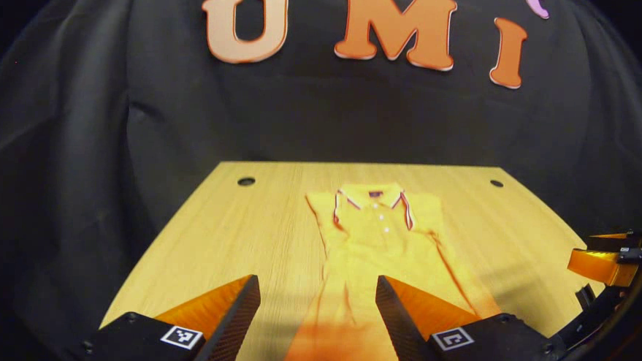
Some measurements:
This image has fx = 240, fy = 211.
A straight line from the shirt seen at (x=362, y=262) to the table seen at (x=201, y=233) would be 34.4 centimetres long.
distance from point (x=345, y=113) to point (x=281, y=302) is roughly 60.0 centimetres
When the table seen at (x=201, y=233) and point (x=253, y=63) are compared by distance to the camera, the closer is the table seen at (x=201, y=233).
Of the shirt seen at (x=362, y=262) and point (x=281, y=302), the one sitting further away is the shirt seen at (x=362, y=262).
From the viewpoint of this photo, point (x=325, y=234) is 46.6 centimetres away.
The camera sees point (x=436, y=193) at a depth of 60.3 centimetres.
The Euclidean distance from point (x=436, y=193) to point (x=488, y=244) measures 24.0 centimetres.
